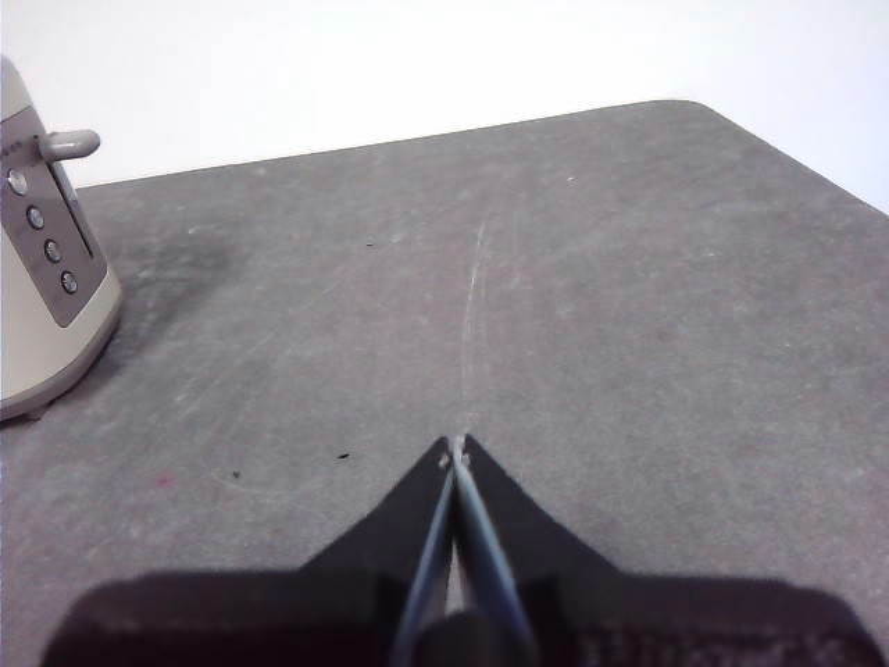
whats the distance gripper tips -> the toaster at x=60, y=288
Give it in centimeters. The toaster at x=60, y=288 is 33.4 centimeters away.
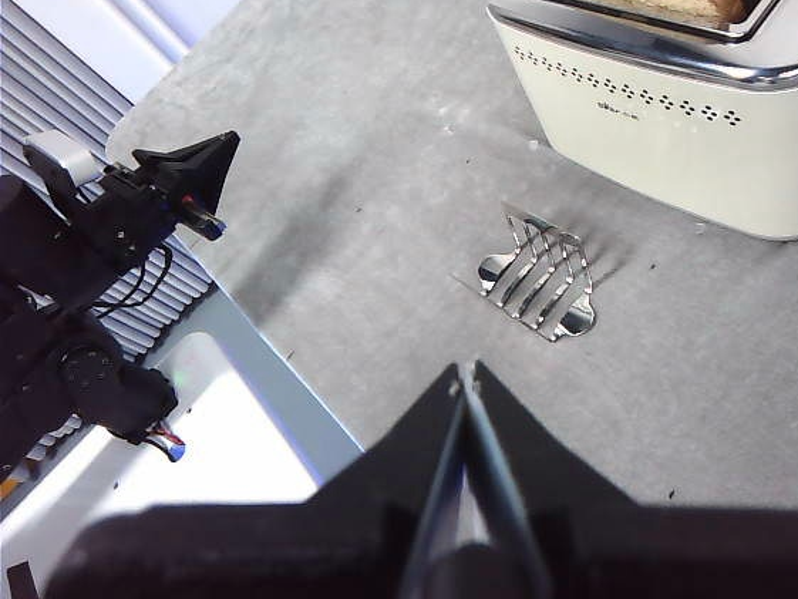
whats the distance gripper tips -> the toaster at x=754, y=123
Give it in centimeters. The toaster at x=754, y=123 is 28.8 centimeters away.
